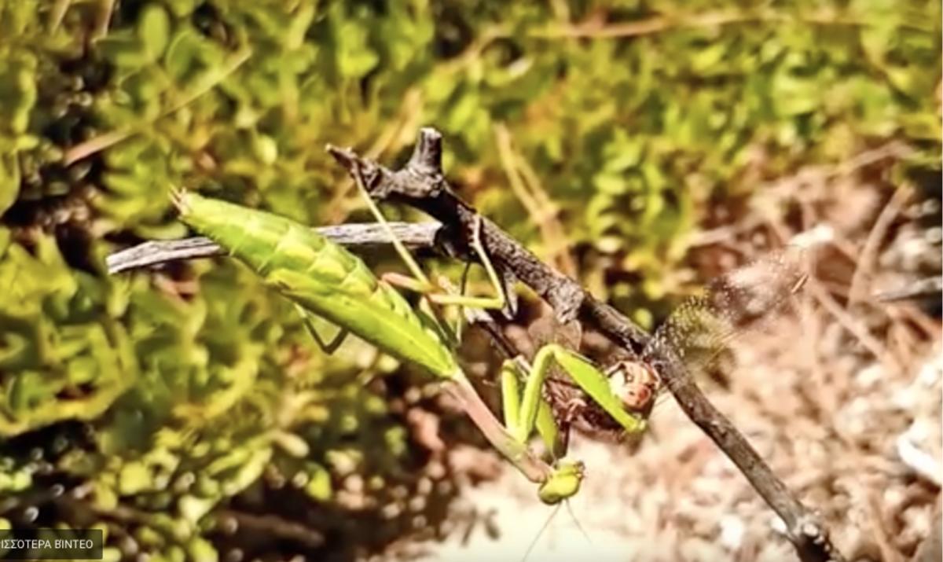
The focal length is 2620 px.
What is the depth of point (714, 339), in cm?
38.8
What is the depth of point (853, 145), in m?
0.44
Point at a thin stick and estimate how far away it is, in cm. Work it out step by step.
Position in the image: (210, 247)
Edges: (105, 261), (439, 227)
Span in the image = √((439 - 105)² + (261 - 227)²) = 336 px
True span ≈ 4.8 cm
Distance = focal length × true span / span in the image = 2620 × 4.8 / 336 = 37.4 cm
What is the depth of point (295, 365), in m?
0.41
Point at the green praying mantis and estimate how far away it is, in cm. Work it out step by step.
Position in the image: (420, 328)
Edges: (175, 192), (643, 430)
Span in the image = √((643 - 175)² + (430 - 192)²) = 525 px
True span ≈ 7.3 cm
Distance = focal length × true span / span in the image = 2620 × 7.3 / 525 = 36.4 cm
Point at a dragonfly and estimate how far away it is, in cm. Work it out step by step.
Position in the image: (670, 341)
Edges: (550, 409), (806, 264)
Span in the image = √((806 - 550)² + (409 - 264)²) = 294 px
True span ≈ 4.4 cm
Distance = focal length × true span / span in the image = 2620 × 4.4 / 294 = 39.2 cm
